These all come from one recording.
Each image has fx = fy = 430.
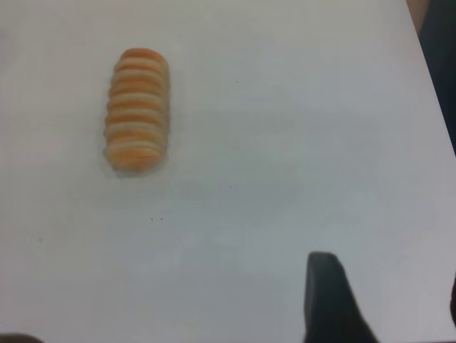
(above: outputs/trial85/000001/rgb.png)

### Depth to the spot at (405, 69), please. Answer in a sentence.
From the viewpoint of this photo, the spot at (405, 69) is 53.4 centimetres away.

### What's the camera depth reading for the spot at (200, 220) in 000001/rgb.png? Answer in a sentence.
From where the picture was taken, the spot at (200, 220) in 000001/rgb.png is about 43.8 centimetres away.

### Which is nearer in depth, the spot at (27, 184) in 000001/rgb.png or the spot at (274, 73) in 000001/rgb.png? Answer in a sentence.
Of the spot at (27, 184) in 000001/rgb.png and the spot at (274, 73) in 000001/rgb.png, nearest the camera position is the spot at (27, 184) in 000001/rgb.png.

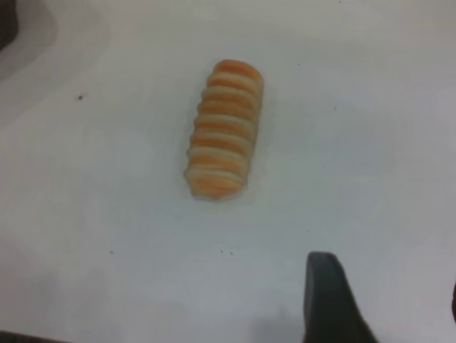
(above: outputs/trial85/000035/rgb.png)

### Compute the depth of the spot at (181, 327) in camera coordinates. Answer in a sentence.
The distance between the lens and the spot at (181, 327) is 39.9 centimetres.

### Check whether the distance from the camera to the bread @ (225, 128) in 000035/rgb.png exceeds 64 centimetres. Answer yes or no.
No

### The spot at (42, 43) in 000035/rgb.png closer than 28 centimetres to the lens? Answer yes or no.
No

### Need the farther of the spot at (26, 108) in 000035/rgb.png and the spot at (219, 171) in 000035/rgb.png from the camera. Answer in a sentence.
Between the spot at (26, 108) in 000035/rgb.png and the spot at (219, 171) in 000035/rgb.png, the one lying at greater depth is the spot at (26, 108) in 000035/rgb.png.

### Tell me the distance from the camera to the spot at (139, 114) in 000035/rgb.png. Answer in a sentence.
Seen from the camera, the spot at (139, 114) in 000035/rgb.png lies at a depth of 46.7 centimetres.

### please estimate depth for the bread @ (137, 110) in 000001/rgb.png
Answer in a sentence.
The distance between the lens and the bread @ (137, 110) in 000001/rgb.png is 44.0 centimetres.

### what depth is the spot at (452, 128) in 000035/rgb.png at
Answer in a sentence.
The distance between the lens and the spot at (452, 128) in 000035/rgb.png is 45.5 centimetres.

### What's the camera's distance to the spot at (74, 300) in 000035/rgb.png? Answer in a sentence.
Seen from the camera, the spot at (74, 300) in 000035/rgb.png lies at a depth of 40.9 centimetres.

